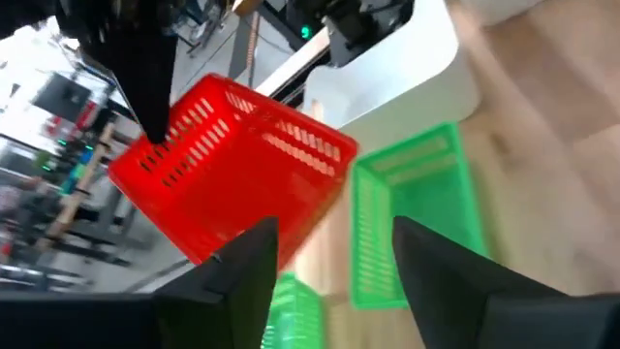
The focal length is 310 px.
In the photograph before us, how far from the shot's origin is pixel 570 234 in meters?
0.23

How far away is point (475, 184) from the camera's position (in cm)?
30.4

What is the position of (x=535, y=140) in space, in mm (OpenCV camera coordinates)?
(203, -34, 282)

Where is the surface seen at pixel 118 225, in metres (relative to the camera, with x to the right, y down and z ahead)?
(-2.442, 0.608, 3.930)

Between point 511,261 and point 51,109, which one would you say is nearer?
point 511,261

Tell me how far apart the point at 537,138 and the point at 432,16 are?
0.637ft

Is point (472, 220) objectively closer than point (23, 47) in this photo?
Yes

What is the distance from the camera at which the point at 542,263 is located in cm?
23.9

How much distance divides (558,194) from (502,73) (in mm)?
151

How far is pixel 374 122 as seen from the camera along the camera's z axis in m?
0.34

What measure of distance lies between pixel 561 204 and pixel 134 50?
0.35m

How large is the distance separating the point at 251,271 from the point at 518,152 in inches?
11.90

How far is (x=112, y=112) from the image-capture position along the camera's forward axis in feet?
13.49

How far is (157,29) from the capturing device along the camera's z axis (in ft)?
0.75

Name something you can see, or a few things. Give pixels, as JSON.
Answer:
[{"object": "lifted red basket", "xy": [228, 174]}]

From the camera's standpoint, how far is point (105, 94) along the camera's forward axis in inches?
160.67

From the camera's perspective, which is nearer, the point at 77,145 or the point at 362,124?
the point at 362,124

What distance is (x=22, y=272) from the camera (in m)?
3.54
